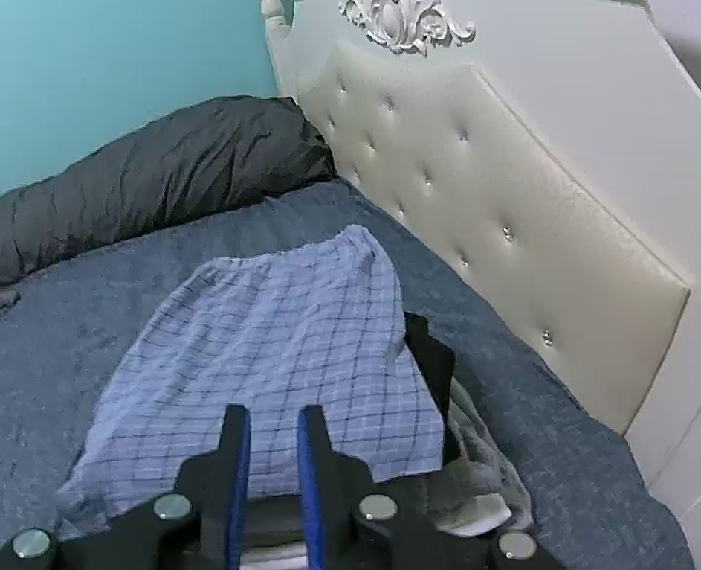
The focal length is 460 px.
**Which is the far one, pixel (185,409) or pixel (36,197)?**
Pixel (36,197).

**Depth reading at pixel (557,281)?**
49.4 centimeters.

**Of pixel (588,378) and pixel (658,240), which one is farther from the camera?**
Pixel (588,378).

